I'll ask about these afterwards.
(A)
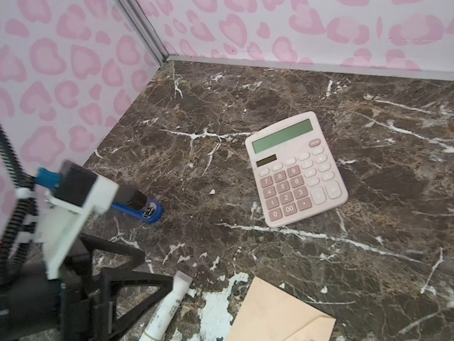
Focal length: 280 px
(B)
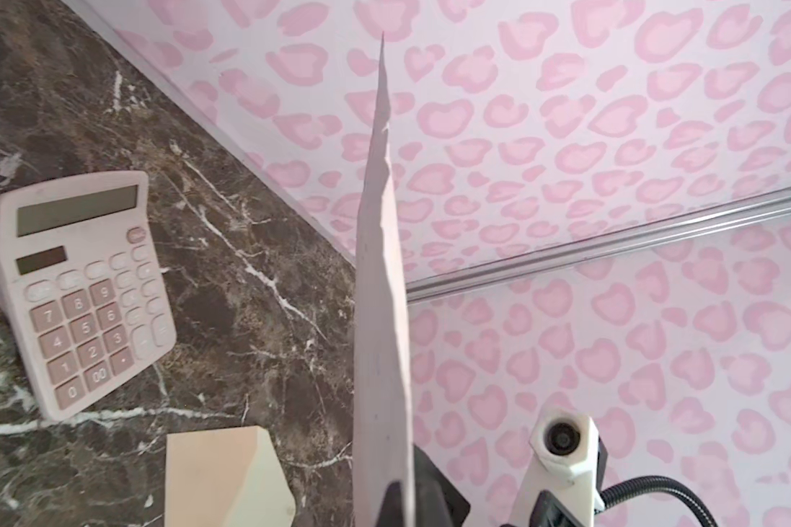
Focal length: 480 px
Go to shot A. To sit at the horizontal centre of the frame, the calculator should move left.
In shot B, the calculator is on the left.
